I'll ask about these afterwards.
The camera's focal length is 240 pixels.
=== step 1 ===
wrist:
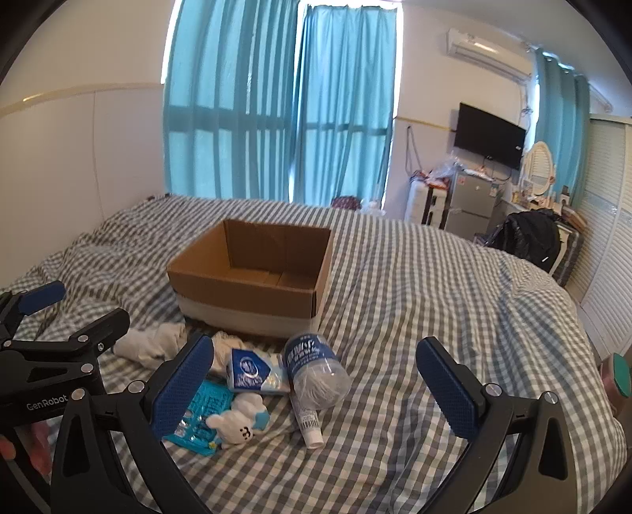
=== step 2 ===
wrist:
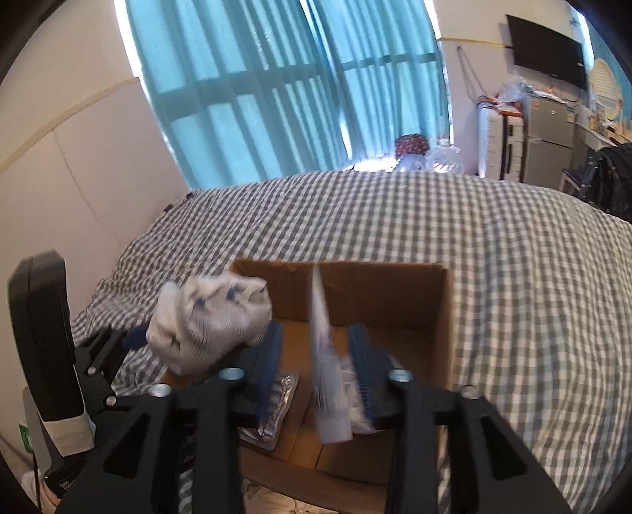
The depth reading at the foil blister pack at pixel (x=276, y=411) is 22 centimetres.
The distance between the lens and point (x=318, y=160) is 156 centimetres.
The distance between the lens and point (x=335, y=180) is 49 centimetres.
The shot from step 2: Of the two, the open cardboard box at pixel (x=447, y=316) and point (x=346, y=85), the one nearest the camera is the open cardboard box at pixel (x=447, y=316).
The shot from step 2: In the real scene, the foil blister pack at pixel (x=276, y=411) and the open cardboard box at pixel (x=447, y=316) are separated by 19 centimetres, point to point.
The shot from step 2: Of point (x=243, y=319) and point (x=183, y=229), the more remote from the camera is point (x=183, y=229).
